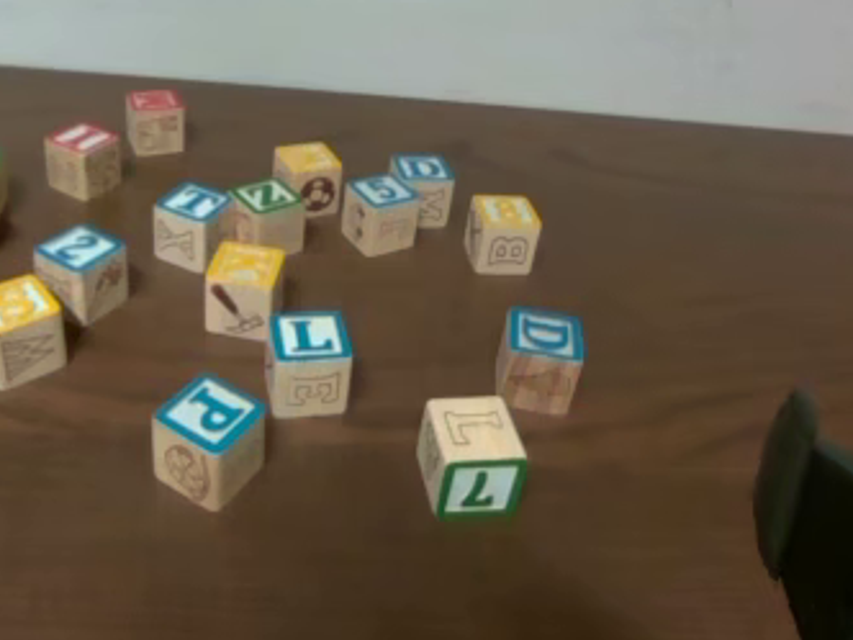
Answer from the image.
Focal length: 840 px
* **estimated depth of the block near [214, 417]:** 29 cm
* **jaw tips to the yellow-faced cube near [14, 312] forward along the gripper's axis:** 21 cm
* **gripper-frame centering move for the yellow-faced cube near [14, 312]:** Left: 13 cm, down: 10 cm
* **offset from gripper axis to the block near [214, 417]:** Left: 4 cm, down: 11 cm
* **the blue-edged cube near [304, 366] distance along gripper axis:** 19 cm
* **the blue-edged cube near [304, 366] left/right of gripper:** Left
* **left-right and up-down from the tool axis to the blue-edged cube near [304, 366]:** Left: 1 cm, down: 11 cm
